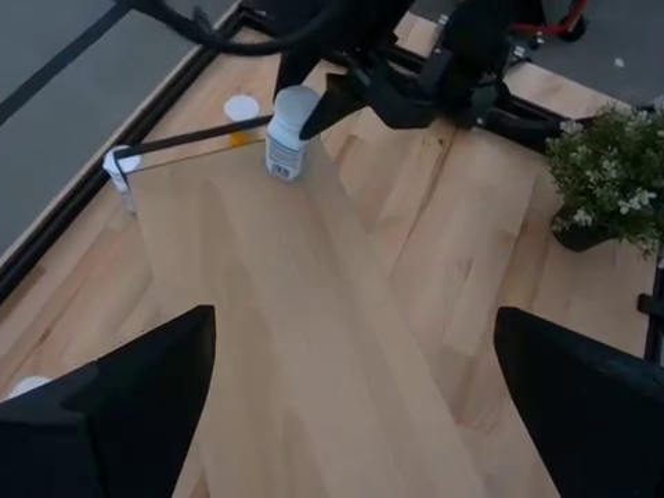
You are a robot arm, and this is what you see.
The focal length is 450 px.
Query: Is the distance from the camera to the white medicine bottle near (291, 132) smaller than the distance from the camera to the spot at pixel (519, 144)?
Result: Yes.
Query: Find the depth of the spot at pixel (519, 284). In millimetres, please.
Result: Around 593 millimetres.
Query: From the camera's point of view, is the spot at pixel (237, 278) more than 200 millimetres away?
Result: Yes.
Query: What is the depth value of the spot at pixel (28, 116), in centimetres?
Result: 158 centimetres from the camera.
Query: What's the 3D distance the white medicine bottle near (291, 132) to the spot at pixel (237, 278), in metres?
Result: Roughly 0.13 metres.
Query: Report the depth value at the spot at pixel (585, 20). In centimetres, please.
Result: Estimated at 214 centimetres.
